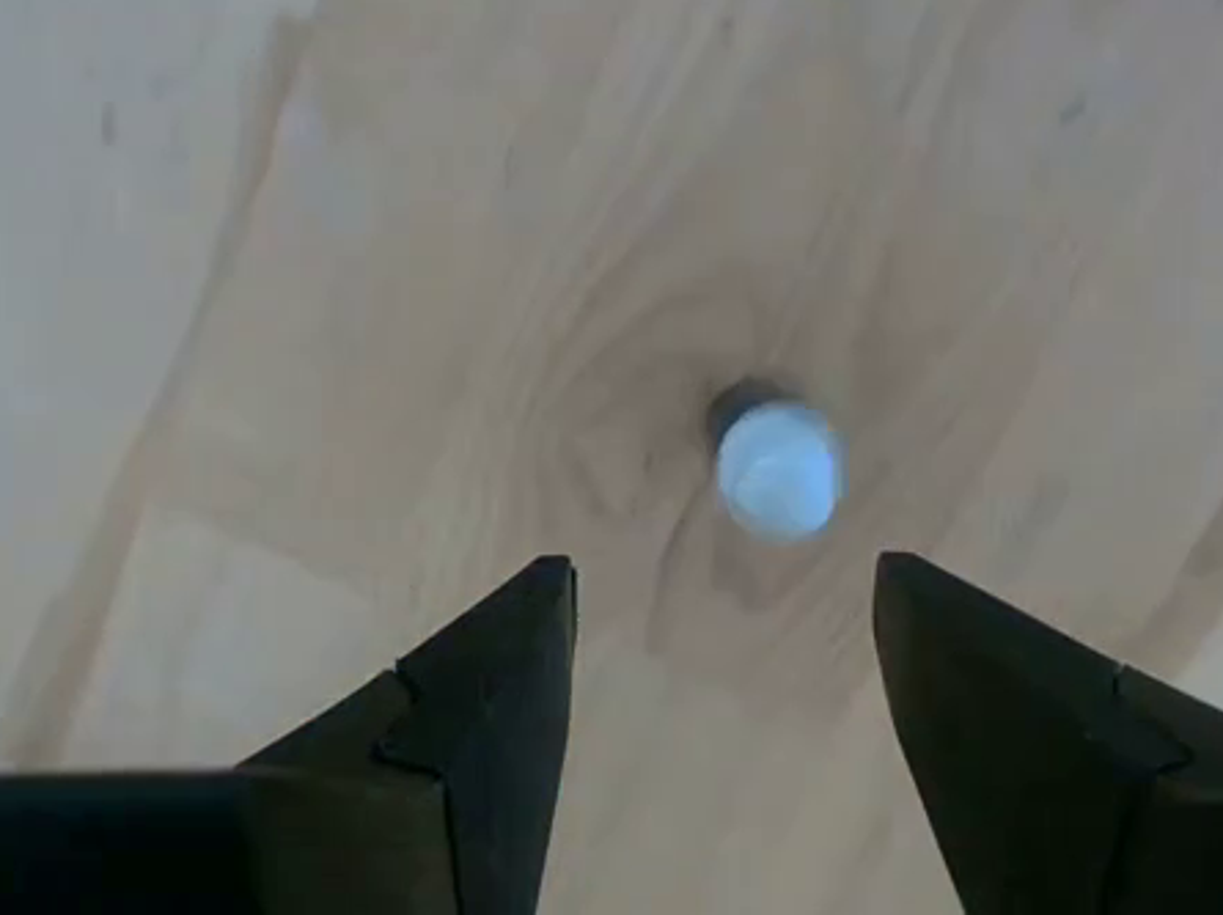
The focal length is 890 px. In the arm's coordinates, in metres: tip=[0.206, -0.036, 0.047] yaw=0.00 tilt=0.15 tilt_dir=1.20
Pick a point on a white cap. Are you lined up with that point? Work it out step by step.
White cap: at (776, 465)
Going straight down, the gripper lands at: (676, 468)
Offset right in the image ~ 0.011 m
Offset up in the image ~ 0.009 m
Image right, in the arm's axes = (cos(yaw), sin(yaw)) = (cos(0.00), sin(0.00)) = (1.000, 0.000)
Image up, in the arm's axes = (-sin(yaw), cos(yaw)) = (0.000, 1.000)
Move = offset right * image right + offset up * image up = 0.011 * (1.000, 0.000) + 0.009 * (0.000, 1.000) = (0.011, 0.009) m
New position = tip + move = (0.206, -0.036) + (0.011, 0.009) = (0.217, -0.027) m
Distance to move = sqrt(0.011**2 + 0.009**2) = 0.014 m
Lined up (within 0.02 m)? 0.014 < 0.02, so yes
